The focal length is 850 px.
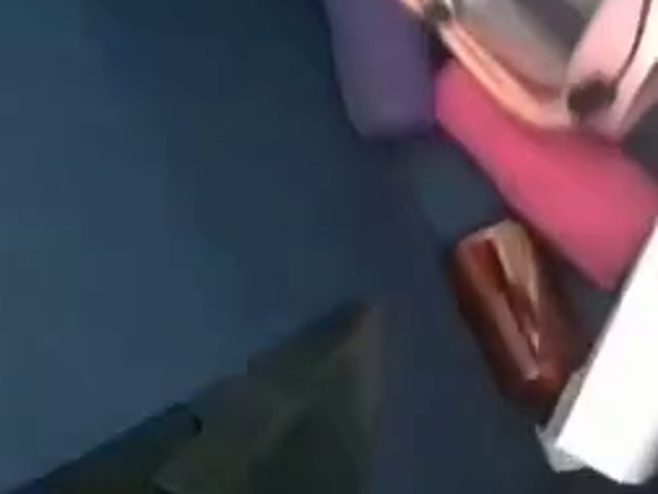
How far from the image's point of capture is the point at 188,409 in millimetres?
78

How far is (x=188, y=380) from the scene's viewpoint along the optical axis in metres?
0.179

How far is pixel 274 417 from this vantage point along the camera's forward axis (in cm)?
7.5

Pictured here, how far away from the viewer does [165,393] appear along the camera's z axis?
0.171 meters
